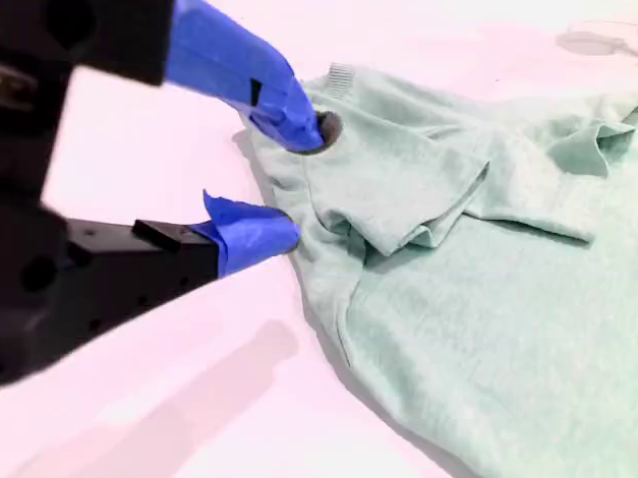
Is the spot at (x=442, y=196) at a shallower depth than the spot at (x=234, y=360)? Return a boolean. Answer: false
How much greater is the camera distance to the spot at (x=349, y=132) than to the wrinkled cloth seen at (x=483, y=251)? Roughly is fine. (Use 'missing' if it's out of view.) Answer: 5 cm
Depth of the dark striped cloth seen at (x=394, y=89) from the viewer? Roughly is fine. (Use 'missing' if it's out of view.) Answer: missing
